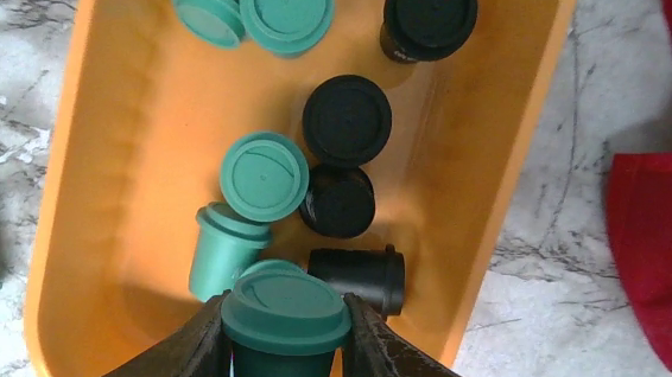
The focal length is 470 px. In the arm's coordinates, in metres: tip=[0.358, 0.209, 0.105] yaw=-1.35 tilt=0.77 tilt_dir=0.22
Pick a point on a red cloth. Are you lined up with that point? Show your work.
Red cloth: pixel (639, 205)
Where the gripper would land if it went straight down: (276, 309)
Offset right in the picture ≈ 0.169 m
Offset up in the picture ≈ 0.032 m
Picture right, in the arm's axes = (cos(yaw), sin(yaw)) = (cos(-1.35), sin(-1.35)) = (0.219, -0.976)
Picture up, in the arm's axes = (-sin(yaw), cos(yaw)) = (0.976, 0.219)
Move = offset right · picture right + offset up · picture up = 0.169 · (0.219, -0.976) + 0.032 · (0.976, 0.219) = (0.068, -0.158) m
Target = tip + move = (0.358, 0.209) + (0.068, -0.158) = (0.426, 0.051) m
Distance to move = √(0.068² + (-0.158)²) = 0.172 m
Lined up (within 0.02 m)? 0.172 ≥ 0.02, so no
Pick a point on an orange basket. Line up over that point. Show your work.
Orange basket: pixel (156, 104)
Where the gripper would land if it went straight down: (276, 309)
Offset right in the picture ≈ -0.060 m
Offset up in the picture ≈ 0.080 m
Picture right, in the arm's axes = (cos(yaw), sin(yaw)) = (cos(-1.35), sin(-1.35)) = (0.219, -0.976)
Picture up, in the arm's axes = (-sin(yaw), cos(yaw)) = (0.976, 0.219)
Move = offset right · picture right + offset up · picture up = -0.060 · (0.219, -0.976) + 0.080 · (0.976, 0.219) = (0.065, 0.076) m
Target = tip + move = (0.358, 0.209) + (0.065, 0.076) = (0.423, 0.285) m
Distance to move = √(0.065² + 0.076²) = 0.100 m
Lined up before moving (within 0.02 m)? 0.100 ≥ 0.02, so no
